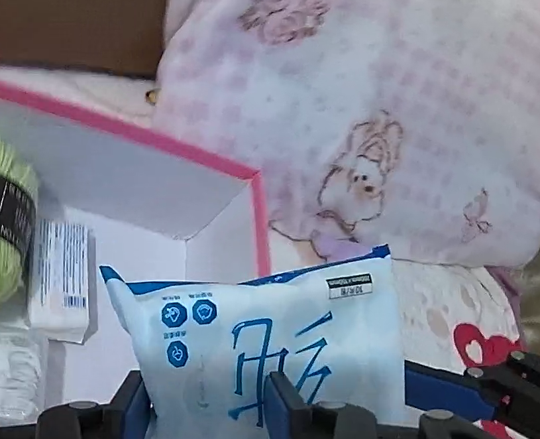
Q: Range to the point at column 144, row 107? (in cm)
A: Roughly 45.7 cm.
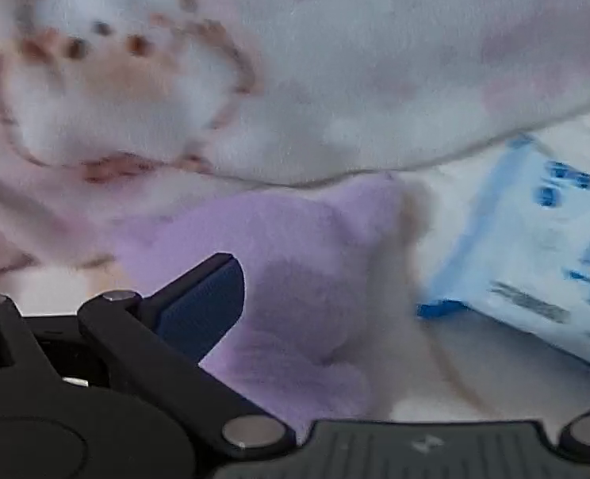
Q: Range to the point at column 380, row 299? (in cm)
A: Roughly 20.9 cm.
